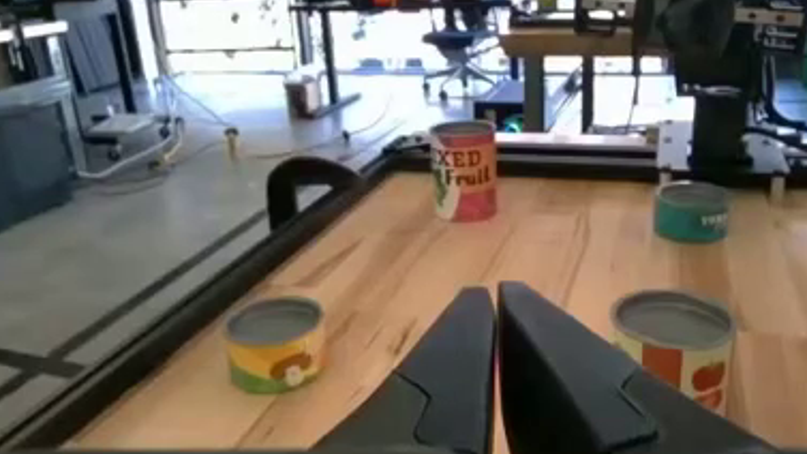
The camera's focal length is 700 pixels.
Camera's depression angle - 24 degrees
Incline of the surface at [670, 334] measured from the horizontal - 5 degrees
